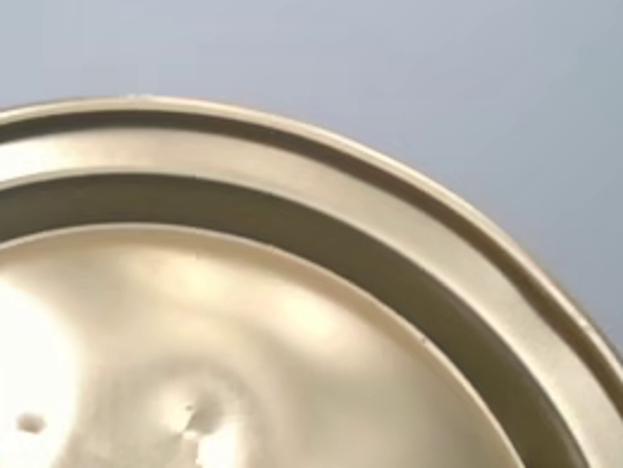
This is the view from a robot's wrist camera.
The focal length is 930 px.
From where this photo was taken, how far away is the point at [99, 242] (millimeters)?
It's roughly 159 mm from the lens.

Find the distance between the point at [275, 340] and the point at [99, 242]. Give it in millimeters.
About 35 mm apart.

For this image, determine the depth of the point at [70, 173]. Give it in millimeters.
I'd estimate 156 mm.

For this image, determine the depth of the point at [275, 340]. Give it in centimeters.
Estimated at 15.6 cm.

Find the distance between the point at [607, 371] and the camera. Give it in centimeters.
Close to 15.2 cm.

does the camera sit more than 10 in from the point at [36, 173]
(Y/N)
N

